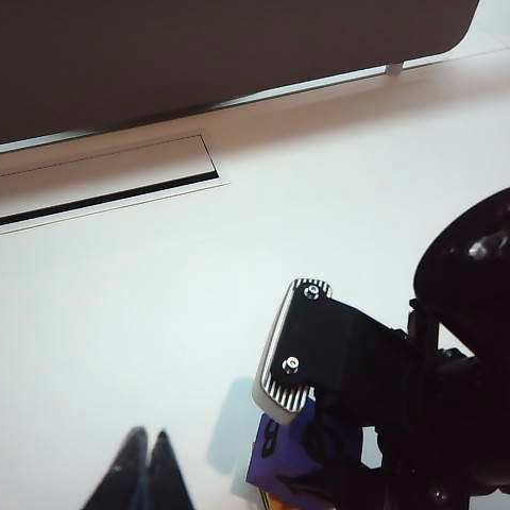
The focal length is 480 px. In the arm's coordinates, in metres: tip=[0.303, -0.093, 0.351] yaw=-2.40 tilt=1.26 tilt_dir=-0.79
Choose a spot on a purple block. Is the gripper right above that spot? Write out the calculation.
Purple block: pixel (288, 456)
Going straight down, the gripper lands: below the picture
Gap right in the picture ≈ 0.047 m
Gap up in the picture ≈ 0.082 m
Picture right, in the arm's axes = (cos(yaw), sin(yaw)) = (cos(-2.40), sin(-2.40)) = (-0.737, -0.675)
Picture up, in the arm's axes = (-sin(yaw), cos(yaw)) = (0.675, -0.737)
Move = gap right · picture right + gap up · picture up = 0.047 · (-0.737, -0.675) + 0.082 · (0.675, -0.737) = (0.021, -0.092) m
New position = tip + move = (0.303, -0.093) + (0.021, -0.092) = (0.324, -0.185) m
Distance to move = √(0.021² + (-0.092)²) = 0.094 m
Lined up (within 0.02 m)? 0.094 ≥ 0.02, so no
